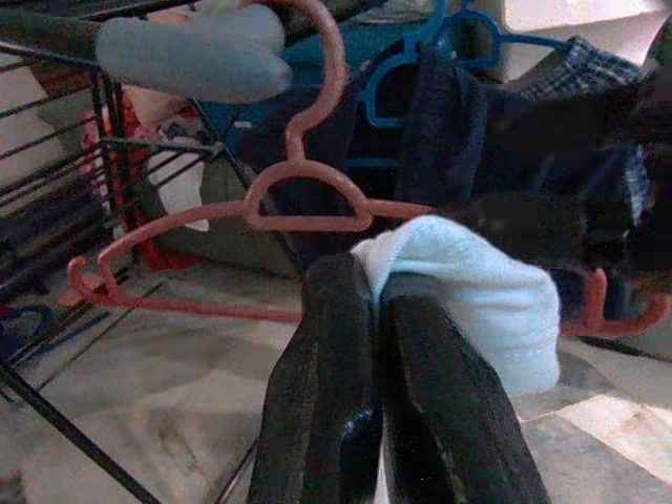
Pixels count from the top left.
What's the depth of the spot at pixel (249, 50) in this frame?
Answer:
Maybe 15.1 centimeters.
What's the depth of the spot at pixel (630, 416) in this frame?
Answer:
Maybe 80.7 centimeters.
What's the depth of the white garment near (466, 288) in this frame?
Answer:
Maybe 9.1 centimeters.
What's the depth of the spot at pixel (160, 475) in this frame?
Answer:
Maybe 80.4 centimeters.
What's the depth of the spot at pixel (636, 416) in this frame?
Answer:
Maybe 80.5 centimeters.
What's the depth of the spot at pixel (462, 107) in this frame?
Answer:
Maybe 35.0 centimeters.
